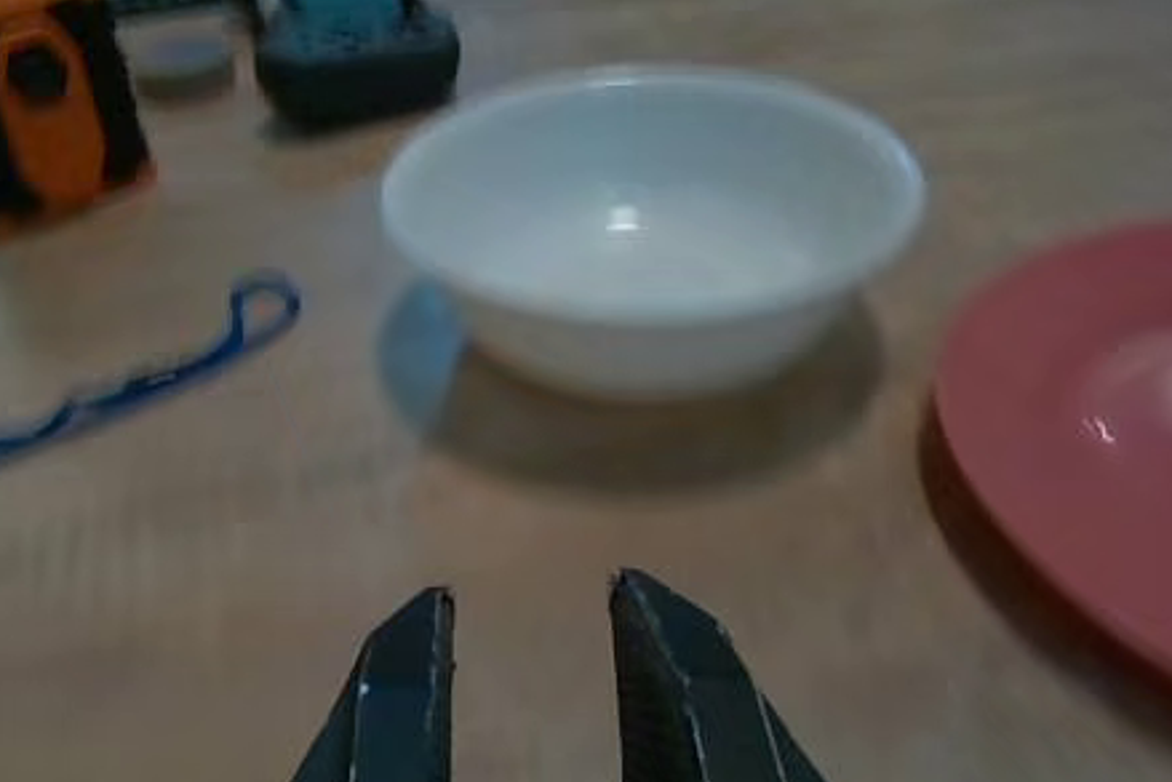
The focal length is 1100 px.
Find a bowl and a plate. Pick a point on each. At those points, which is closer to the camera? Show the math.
Bowl: pixel (655, 220), depth: about 38.4 cm
Plate: pixel (1146, 441), depth: about 28.3 cm
Depths: 28.3 < 38.4
Answer: plate
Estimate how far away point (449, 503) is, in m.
0.30
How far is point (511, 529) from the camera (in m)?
0.28
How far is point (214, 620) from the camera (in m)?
0.27
